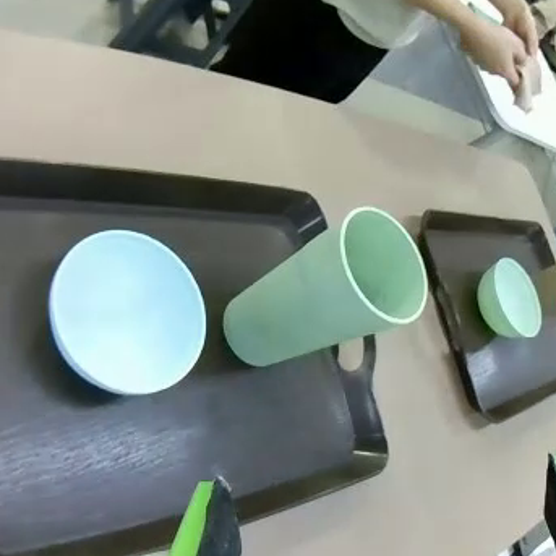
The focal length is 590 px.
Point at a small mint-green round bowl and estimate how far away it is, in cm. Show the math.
Location: (509, 303)
Opposite edges: (495, 262), (519, 336)
Apparent size = √((519 − 495)² + (336 − 262)²) = 78 px
Physical size ≈ 11.0 cm
Distance from the camera = focal length × physical size / apparent size = 590 × 11.0 / 78 = 83.2 cm
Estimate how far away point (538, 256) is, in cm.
104.2
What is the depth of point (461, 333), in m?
0.78
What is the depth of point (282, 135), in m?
0.72
